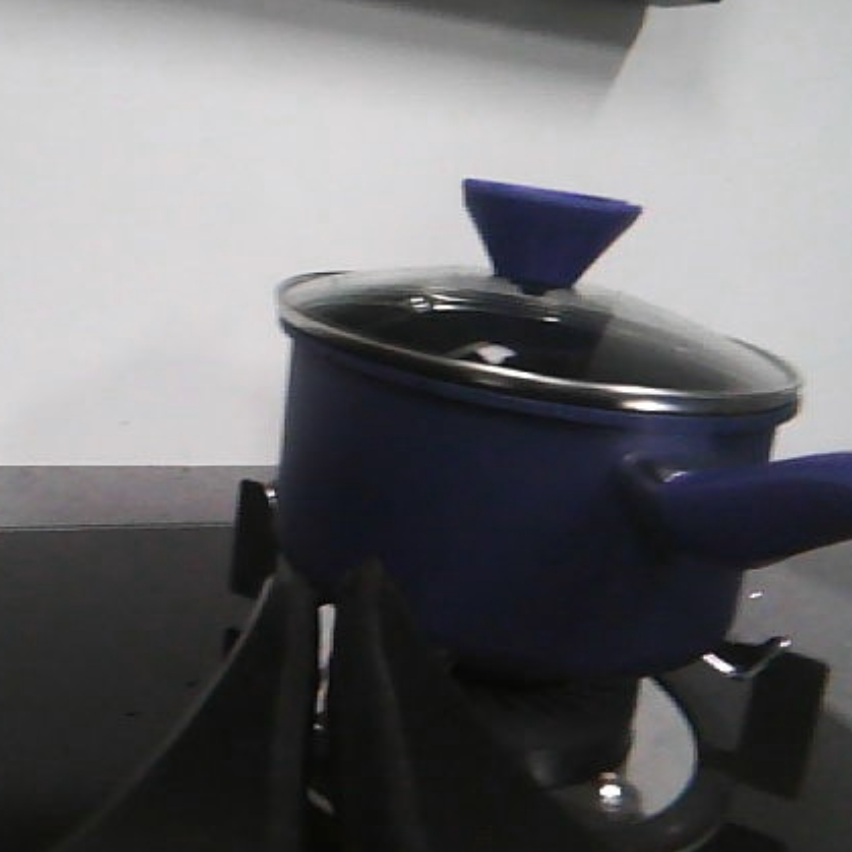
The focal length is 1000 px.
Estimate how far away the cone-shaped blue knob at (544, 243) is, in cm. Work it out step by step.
Actual size ≈ 3.5 cm
Endpoints: (537, 293), (553, 190)
Size in pixels = √((553 − 537)² + (293 − 190)²) = 104 px
Depth = focal length × actual size ÷ size in pixels = 1000 × 3.5 ÷ 104 = 33.7 cm
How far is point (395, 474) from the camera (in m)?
0.292
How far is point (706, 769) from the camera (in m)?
0.345
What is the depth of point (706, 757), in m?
0.351
